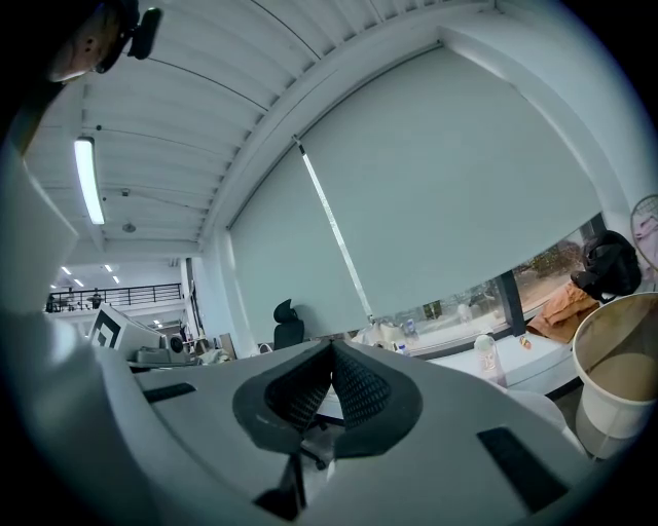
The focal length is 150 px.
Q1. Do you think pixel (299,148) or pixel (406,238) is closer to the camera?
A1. Pixel (406,238).

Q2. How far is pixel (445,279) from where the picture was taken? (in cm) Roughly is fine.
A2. 73 cm.

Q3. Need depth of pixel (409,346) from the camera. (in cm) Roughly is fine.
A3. 103 cm.

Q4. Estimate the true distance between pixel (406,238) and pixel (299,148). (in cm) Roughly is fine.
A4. 133 cm.

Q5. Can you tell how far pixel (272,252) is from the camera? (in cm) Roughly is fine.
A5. 151 cm.

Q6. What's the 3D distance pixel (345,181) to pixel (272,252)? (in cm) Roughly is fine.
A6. 97 cm.

